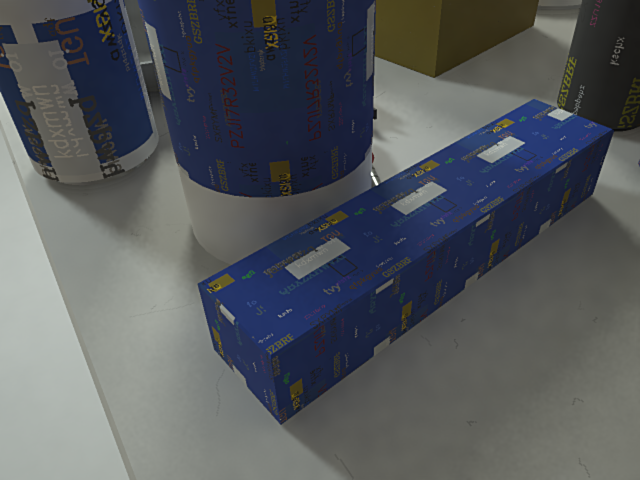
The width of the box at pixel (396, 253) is 2 in.
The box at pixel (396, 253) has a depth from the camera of 8 in.
